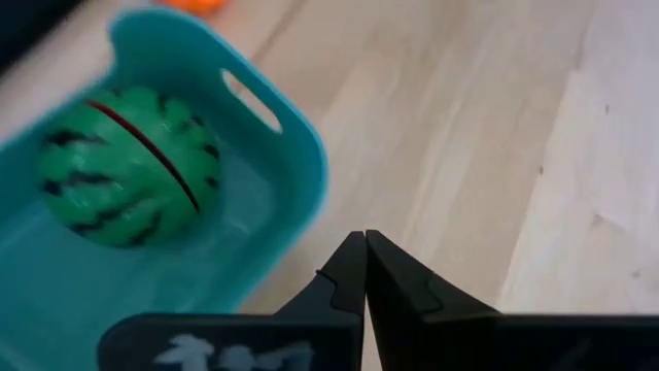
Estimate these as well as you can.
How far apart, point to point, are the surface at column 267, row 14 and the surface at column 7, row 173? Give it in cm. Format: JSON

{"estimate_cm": 14.5}

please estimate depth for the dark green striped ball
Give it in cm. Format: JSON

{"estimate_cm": 11.3}

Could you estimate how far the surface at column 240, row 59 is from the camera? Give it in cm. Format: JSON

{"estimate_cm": 12.0}

